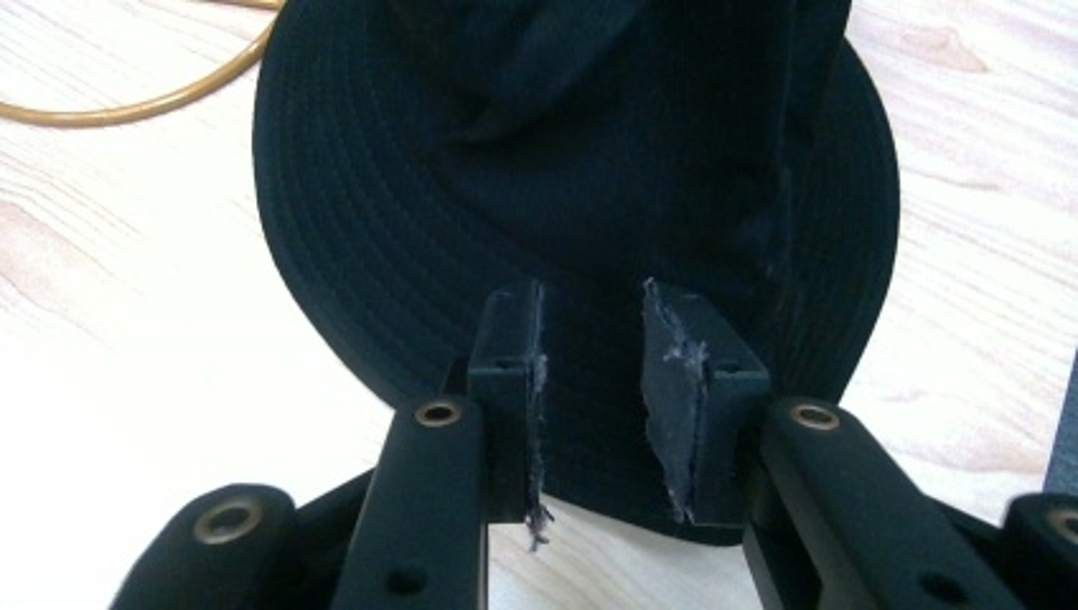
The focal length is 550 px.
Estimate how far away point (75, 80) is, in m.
0.226
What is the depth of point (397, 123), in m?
0.205
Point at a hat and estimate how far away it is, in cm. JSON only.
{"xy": [517, 184], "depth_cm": 17.6}
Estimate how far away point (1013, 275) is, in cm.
20.7
